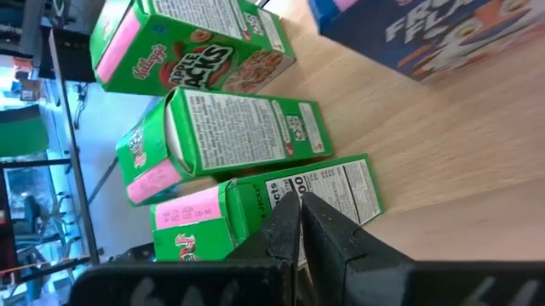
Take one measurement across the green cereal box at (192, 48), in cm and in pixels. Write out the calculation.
Physical span ~ 13.5 cm
Edges: (90, 48), (290, 48)
Span in the image = 290 - 90 = 200 px
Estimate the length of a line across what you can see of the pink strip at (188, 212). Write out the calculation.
Physical span ~ 1.2 cm
Edges: (185, 196), (190, 223)
Span in the image = sqrt((190 - 185)**2 + (223 - 196)**2) = 27 px
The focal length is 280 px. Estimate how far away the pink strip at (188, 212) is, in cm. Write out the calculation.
Distance = focal length * physical span / span in the image = 280 * 1.2 / 27 = 12.4 cm
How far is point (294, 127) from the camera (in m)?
0.17
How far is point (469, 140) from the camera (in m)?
0.15
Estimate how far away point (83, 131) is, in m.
3.19
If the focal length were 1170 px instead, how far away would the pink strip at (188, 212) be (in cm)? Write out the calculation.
Distance = focal length * physical span / span in the image = 1170 * 1.2 / 27 = 52.0 cm
